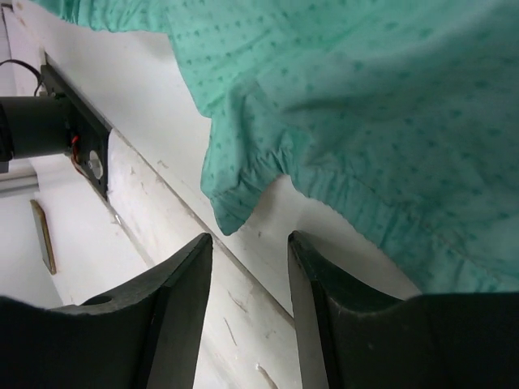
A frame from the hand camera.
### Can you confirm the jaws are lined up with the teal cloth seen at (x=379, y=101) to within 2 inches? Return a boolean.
false

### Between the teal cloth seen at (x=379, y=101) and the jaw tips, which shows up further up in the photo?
the teal cloth seen at (x=379, y=101)

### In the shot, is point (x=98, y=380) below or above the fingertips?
below

